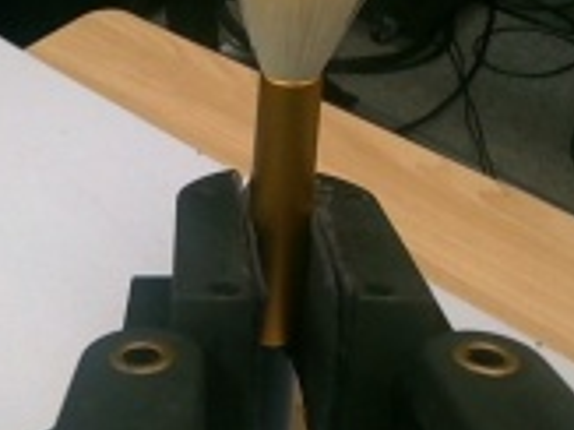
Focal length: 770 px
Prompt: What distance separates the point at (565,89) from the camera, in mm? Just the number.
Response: 1628

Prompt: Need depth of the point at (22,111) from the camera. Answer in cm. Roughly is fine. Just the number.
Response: 46

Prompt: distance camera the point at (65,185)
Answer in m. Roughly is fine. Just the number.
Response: 0.41

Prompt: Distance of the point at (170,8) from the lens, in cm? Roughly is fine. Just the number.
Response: 145

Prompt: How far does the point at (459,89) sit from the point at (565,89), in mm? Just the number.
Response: 210

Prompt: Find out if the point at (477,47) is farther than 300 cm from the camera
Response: No

